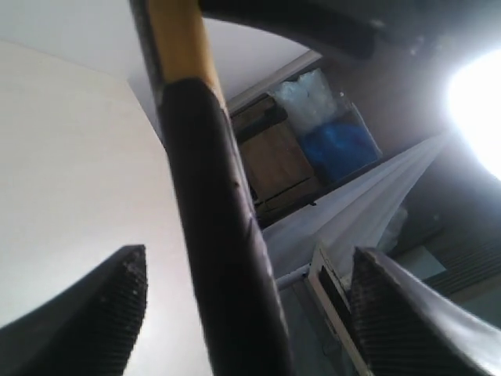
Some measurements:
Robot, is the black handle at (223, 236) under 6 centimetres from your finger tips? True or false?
True

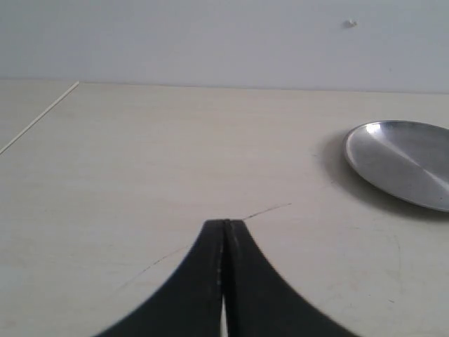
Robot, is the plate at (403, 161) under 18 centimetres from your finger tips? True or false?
False

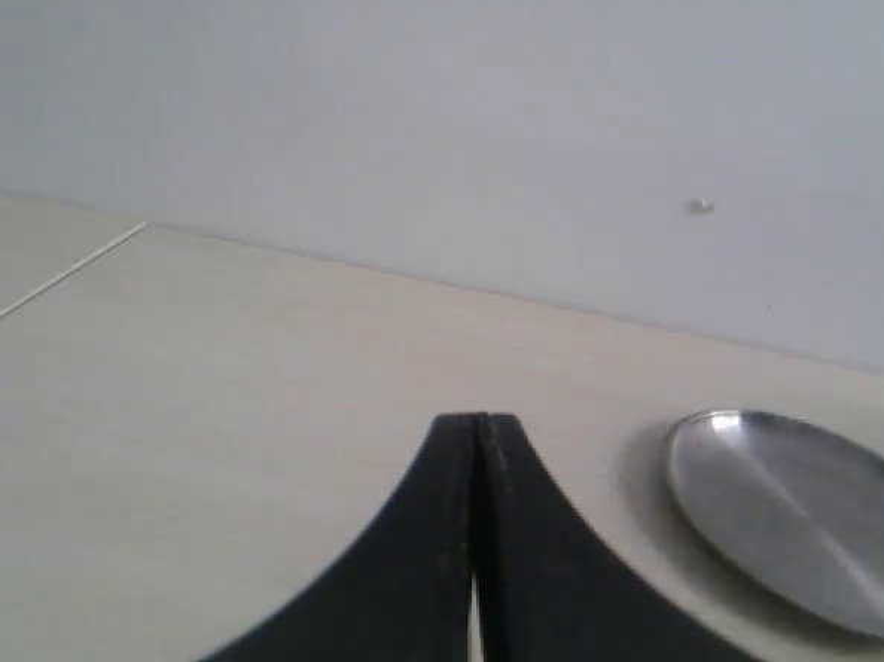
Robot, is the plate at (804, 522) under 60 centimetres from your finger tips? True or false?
True

